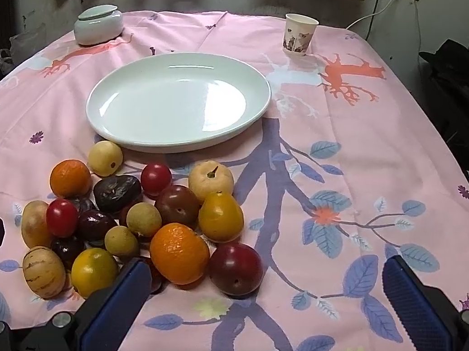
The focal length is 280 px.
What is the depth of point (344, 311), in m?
0.197
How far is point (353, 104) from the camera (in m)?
0.429
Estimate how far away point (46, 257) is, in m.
0.159
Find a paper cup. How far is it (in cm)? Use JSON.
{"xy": [300, 28], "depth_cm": 51.7}
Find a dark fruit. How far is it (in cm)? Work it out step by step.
Position in the image: (234, 269)
Opposite edges: (210, 256), (261, 282)
Size in the image = √((261 − 210)² + (282 − 256)²) = 57 px
Real size ≈ 4.1 cm
Depth = focal length × real size / size in the image = 280 × 4.1 / 57 = 20.1 cm
